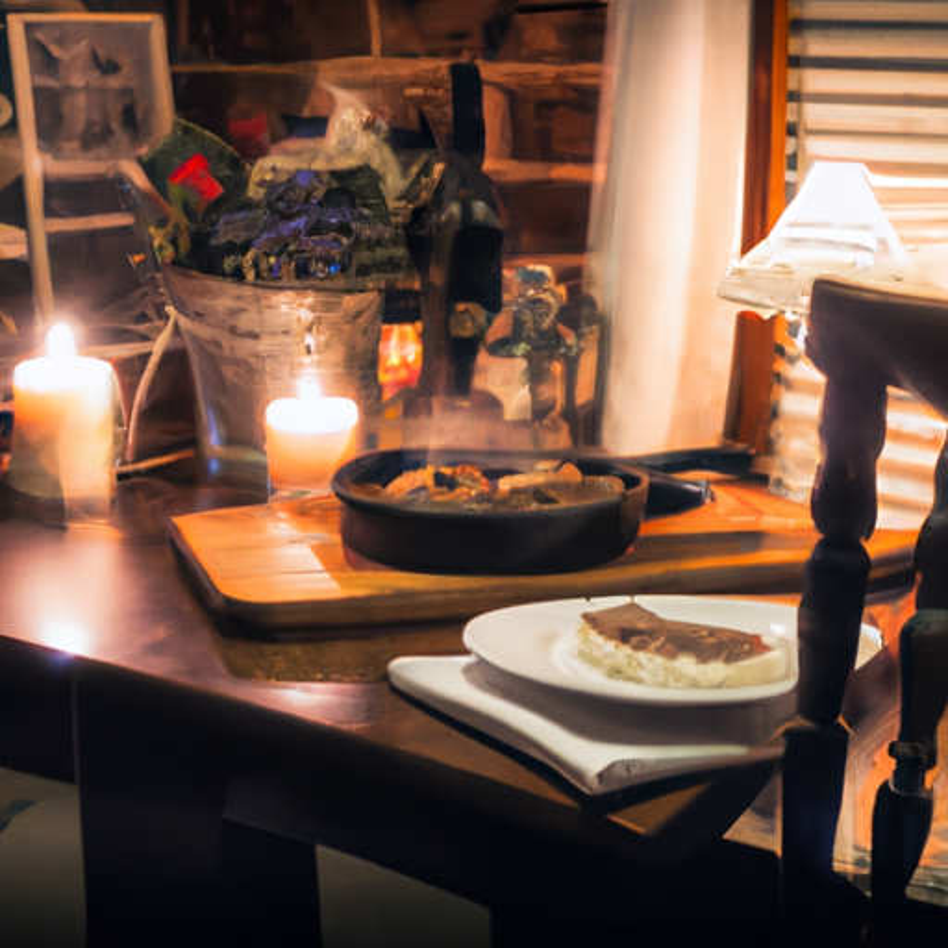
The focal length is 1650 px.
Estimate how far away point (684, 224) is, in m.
1.474
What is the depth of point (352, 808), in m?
0.962
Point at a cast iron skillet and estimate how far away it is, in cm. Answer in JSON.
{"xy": [487, 528], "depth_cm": 106.6}
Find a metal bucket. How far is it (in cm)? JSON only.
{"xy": [269, 360], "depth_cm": 125.4}
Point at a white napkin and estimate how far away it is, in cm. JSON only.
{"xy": [593, 723], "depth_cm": 90.2}
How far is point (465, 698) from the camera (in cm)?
92.1
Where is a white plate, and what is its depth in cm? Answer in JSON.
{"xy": [558, 641], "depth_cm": 97.4}
